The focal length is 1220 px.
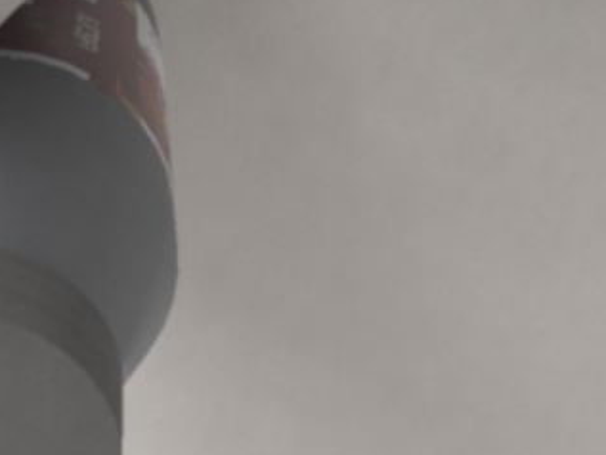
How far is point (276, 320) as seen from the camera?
245 mm

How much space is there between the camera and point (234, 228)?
0.235 meters

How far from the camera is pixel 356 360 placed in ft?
0.825

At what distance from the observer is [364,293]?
24.5 cm

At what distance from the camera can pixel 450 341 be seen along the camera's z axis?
0.828 feet

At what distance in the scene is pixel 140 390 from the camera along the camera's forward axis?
0.248 metres

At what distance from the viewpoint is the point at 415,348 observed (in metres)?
0.252

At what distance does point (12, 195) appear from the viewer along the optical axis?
118 mm

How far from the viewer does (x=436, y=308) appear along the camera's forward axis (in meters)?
0.249

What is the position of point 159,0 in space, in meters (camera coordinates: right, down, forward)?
(-0.025, -0.040, 0.215)
